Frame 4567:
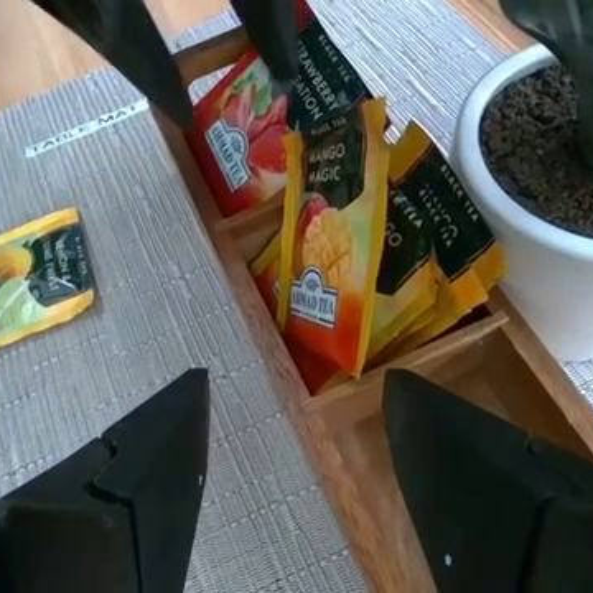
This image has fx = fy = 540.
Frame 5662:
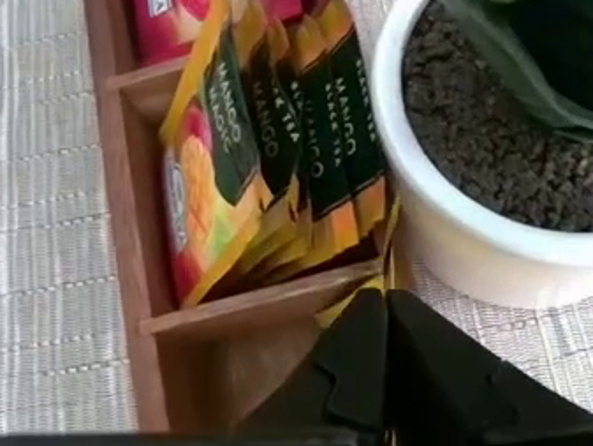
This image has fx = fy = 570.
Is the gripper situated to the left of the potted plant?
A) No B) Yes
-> B)
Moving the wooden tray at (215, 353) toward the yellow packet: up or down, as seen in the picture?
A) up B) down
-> A)
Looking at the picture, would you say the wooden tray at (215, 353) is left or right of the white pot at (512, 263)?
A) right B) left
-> B)
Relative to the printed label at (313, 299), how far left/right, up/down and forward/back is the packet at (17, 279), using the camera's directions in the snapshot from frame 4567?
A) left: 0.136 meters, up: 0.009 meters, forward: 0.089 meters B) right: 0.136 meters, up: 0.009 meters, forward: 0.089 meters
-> A)
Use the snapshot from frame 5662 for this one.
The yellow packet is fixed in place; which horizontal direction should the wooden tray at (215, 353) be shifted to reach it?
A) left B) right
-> B)
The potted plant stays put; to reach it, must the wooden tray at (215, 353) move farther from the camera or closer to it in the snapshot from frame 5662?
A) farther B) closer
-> B)
